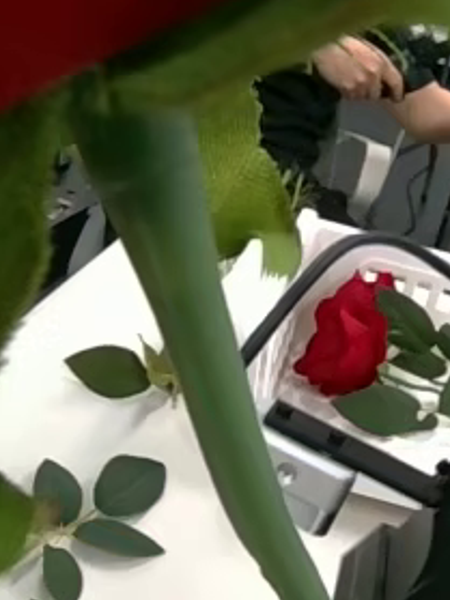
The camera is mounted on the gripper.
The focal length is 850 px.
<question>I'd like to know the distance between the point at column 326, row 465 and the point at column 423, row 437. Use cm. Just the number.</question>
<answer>46.9</answer>
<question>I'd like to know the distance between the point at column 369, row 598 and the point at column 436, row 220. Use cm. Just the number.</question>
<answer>307.9</answer>
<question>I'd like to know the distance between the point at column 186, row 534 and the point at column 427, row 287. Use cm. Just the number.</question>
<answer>37.3</answer>
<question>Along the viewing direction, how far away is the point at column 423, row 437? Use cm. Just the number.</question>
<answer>70.6</answer>
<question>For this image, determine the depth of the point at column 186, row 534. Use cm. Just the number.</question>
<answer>58.2</answer>
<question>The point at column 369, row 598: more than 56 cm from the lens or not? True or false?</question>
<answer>False.</answer>
